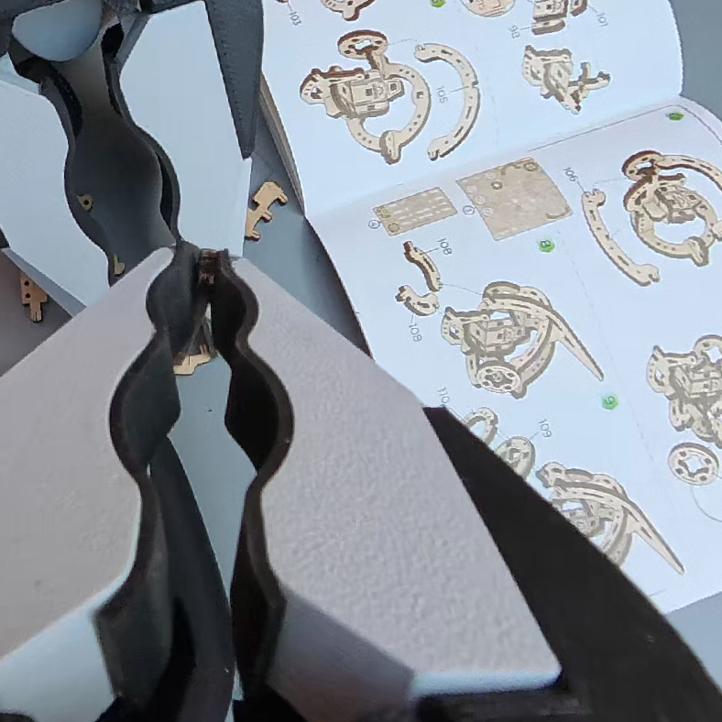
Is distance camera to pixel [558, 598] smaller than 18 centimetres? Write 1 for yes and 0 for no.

1

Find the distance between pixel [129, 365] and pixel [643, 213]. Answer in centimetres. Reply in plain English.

Straight-line distance, pixel [129, 365] to pixel [643, 213]: 20.5 centimetres.

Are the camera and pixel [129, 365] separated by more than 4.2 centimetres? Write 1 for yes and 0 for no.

1

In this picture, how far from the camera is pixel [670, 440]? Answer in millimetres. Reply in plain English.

The depth of pixel [670, 440] is 251 millimetres.

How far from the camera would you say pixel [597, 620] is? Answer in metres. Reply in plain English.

Seen from the camera, pixel [597, 620] lies at a depth of 0.076 metres.

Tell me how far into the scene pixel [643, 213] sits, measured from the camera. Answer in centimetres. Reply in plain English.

From where the picture was taken, pixel [643, 213] is about 25.8 centimetres away.

